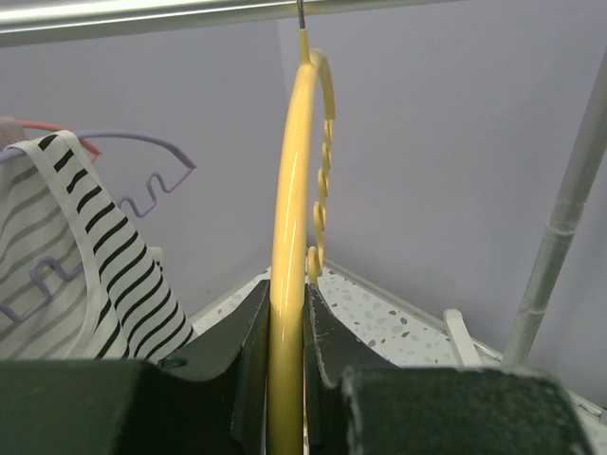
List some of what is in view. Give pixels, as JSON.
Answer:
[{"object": "hanger", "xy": [289, 190]}]

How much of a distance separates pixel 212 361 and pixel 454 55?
506 millimetres

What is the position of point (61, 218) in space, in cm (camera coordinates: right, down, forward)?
(-20.3, -1.0, 29.9)

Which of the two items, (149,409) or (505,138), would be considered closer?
(149,409)

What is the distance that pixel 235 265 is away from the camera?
31.15 inches

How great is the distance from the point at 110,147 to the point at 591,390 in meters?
0.801

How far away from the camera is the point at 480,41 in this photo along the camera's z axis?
43.7 centimetres

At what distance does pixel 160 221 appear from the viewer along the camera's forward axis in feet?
2.032

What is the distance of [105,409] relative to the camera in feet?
0.101

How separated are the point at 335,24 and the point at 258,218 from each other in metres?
0.399

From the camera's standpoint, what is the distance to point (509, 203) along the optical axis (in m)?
0.512

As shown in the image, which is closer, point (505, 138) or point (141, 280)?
point (141, 280)

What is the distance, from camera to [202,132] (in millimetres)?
615

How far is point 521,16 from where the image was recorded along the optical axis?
0.398 meters

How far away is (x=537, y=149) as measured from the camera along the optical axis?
17.79 inches

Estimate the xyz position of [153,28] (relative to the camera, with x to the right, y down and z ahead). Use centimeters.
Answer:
(-8.7, -11.2, 20.3)

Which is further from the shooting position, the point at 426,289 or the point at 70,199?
the point at 426,289

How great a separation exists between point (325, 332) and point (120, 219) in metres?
0.300
